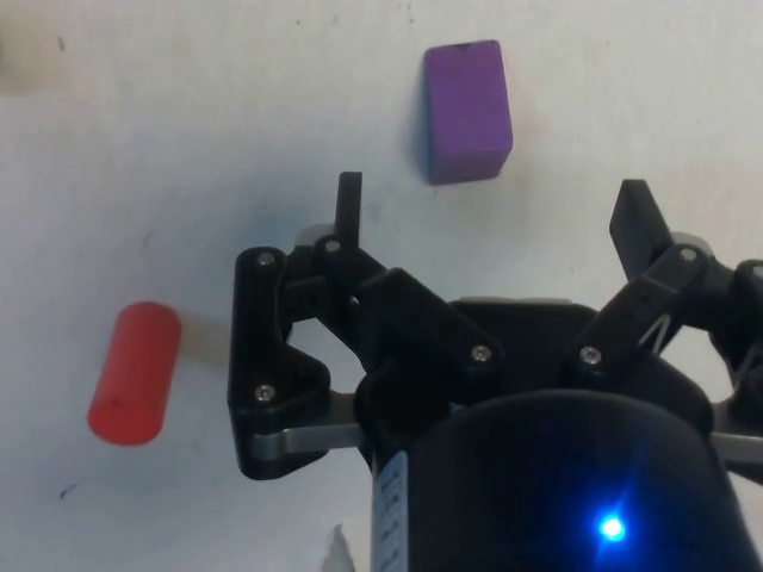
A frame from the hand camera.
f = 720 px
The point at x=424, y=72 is zero centimetres above the table.
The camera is twenty-eight centimetres above the table.
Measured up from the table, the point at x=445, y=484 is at twenty-one centimetres.
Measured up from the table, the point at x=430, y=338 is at seventeen centimetres.
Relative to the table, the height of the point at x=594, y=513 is twenty-two centimetres.
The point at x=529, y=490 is twenty-one centimetres above the table.
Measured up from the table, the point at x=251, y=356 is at sixteen centimetres.
